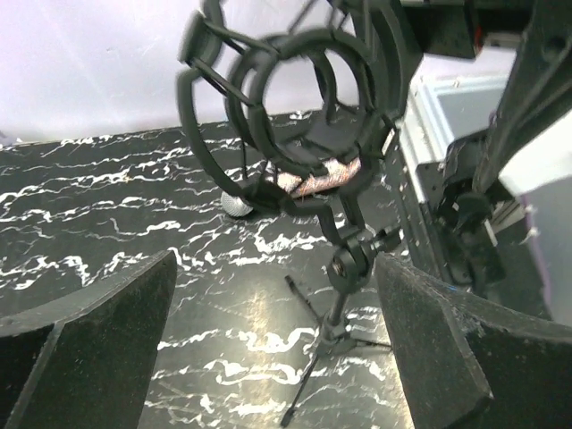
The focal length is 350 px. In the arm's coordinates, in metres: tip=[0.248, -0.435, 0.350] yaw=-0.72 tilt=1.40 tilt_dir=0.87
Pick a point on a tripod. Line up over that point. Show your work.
Tripod: pixel (350, 267)
Spot straight below the gripper: (303, 364)
Error right in the picture ≈ 0.034 m
Error up in the picture ≈ 0.006 m
Picture right, in the arm's axes = (cos(yaw), sin(yaw)) = (cos(-0.72), sin(-0.72)) = (0.752, -0.659)
Picture up, in the arm's axes = (-sin(yaw), cos(yaw)) = (0.659, 0.752)
Move = error right · picture right + error up · picture up = 0.034 · (0.752, -0.659) + 0.006 · (0.659, 0.752) = (0.030, -0.018) m
Goal = tip + move = (0.248, -0.435) + (0.030, -0.018) = (0.278, -0.453) m
Distance to move = √(0.030² + (-0.018)²) = 0.035 m
Lined up already (within 0.02 m)? 0.035 ≥ 0.02, so no
